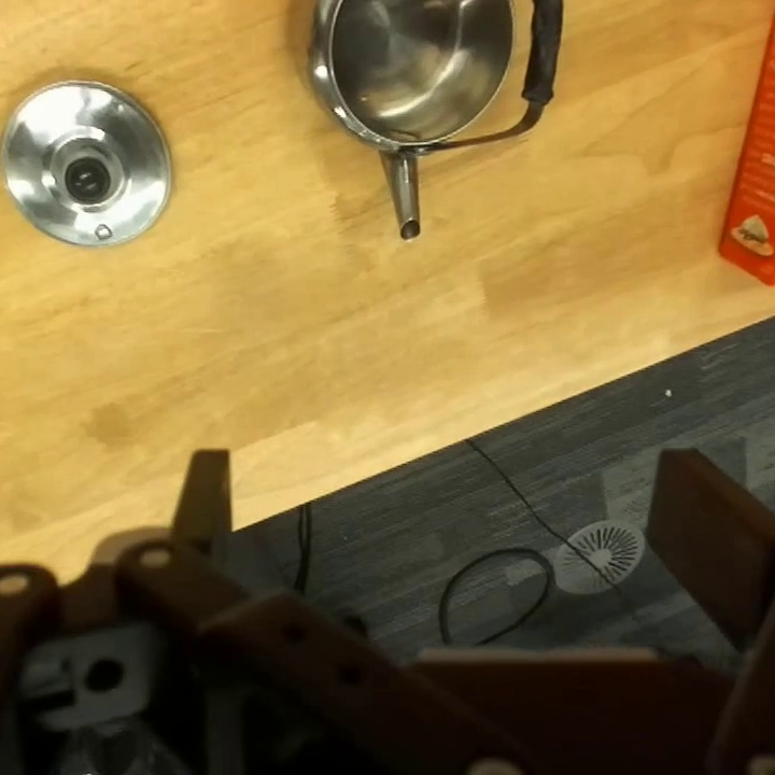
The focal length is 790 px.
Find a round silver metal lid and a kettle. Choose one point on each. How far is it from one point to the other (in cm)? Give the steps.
Round silver metal lid: at (85, 152), depth ≈ 44.5 cm
Kettle: at (406, 55), depth ≈ 45.9 cm
Offset in the image plane ≈ 19.2 cm
Depth offset = 45.9 - 44.5 = 1.4 cm
Total distance = √(offset in the image plane² + depth offset²) = √(19.2² + 1.4²) = 19.3 cm
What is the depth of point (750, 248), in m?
0.539
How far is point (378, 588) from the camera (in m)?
1.719
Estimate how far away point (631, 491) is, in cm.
171.1
